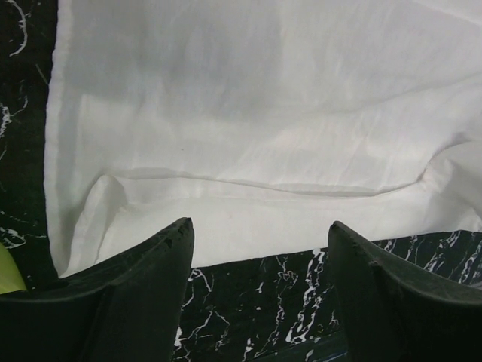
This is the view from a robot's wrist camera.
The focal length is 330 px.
How far must the jaws travel forward to reach the level of the white cloth @ (x=257, y=117)? Give it in mm. -> It's 130 mm.
Side offset from my fingertips to the white cloth @ (x=257, y=117)? Give it in mm. -> 3 mm to the left, more or less.
